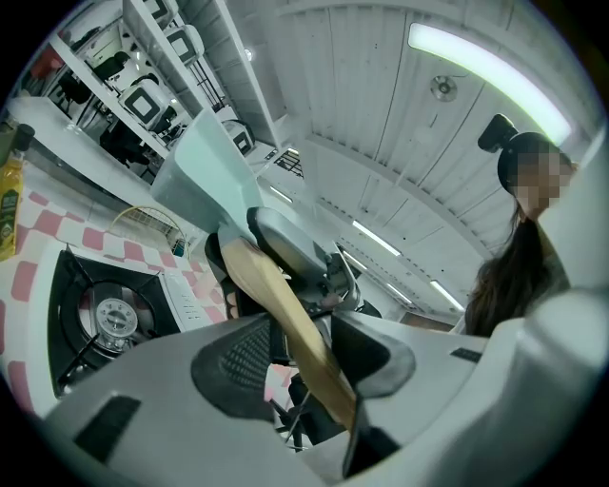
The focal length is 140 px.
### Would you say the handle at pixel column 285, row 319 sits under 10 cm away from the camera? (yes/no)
Yes

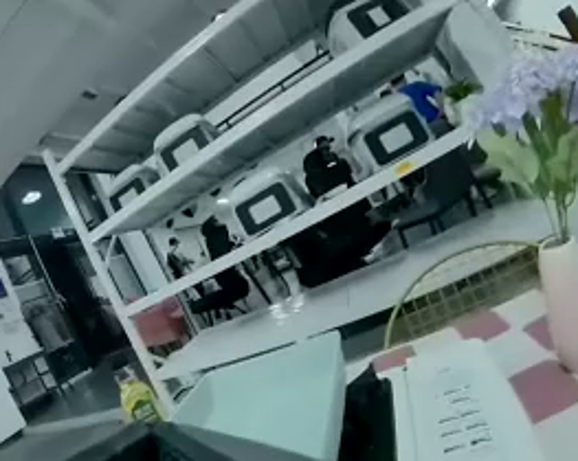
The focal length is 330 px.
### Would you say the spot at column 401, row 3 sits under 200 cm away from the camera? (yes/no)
Yes

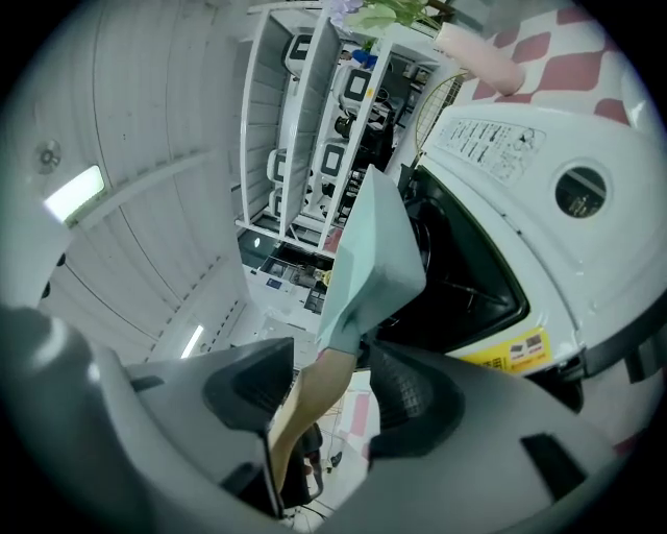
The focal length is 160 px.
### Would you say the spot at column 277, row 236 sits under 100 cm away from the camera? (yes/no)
No

